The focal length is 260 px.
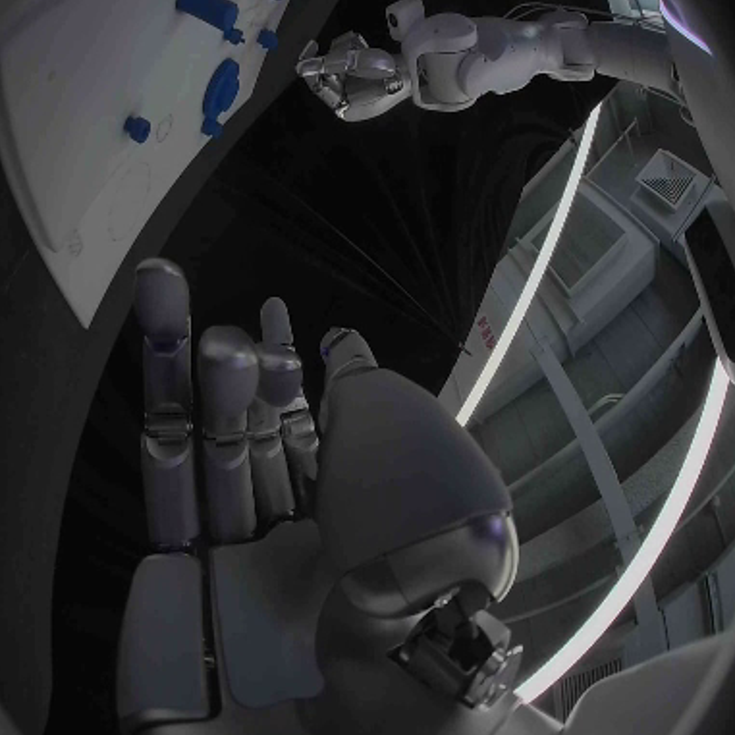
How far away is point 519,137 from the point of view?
97.5cm

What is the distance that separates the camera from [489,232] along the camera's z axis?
119.5 centimetres

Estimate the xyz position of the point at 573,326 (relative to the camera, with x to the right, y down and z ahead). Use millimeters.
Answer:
(1719, -256, 1787)

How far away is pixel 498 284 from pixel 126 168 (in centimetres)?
283.3

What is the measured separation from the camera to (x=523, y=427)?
2144mm

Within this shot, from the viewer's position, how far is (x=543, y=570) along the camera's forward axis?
52.36 inches

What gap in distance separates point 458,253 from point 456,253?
0.56 inches

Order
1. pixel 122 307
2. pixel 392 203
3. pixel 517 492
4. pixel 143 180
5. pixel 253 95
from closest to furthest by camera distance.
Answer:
pixel 143 180 < pixel 122 307 < pixel 253 95 < pixel 392 203 < pixel 517 492

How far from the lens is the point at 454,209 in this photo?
1.006 meters

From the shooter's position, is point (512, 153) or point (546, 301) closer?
point (512, 153)

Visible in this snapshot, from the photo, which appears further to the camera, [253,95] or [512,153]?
[512,153]

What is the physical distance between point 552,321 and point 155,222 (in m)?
2.541

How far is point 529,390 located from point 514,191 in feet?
5.134

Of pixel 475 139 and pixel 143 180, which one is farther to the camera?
pixel 475 139

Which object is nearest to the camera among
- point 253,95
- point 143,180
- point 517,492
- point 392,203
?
point 143,180

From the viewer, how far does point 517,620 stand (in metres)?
1.401

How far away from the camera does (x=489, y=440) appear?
2.368 meters

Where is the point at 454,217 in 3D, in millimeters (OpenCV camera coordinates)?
(384, -516, 1027)

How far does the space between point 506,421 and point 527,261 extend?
1.260m

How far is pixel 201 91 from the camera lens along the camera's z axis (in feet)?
0.559

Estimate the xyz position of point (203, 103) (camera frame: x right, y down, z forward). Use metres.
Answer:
(-0.171, -0.231, 0.188)

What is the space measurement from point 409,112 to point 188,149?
785mm

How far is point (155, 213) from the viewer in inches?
8.80
